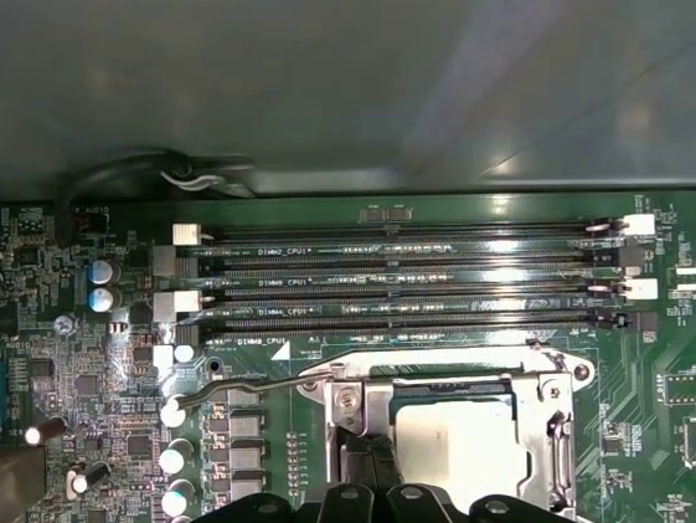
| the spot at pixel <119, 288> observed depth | 165 mm |
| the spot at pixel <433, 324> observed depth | 168 mm |
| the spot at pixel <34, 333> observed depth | 164 mm |
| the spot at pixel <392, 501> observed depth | 107 mm |
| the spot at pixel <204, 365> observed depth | 165 mm |
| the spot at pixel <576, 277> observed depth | 169 mm |
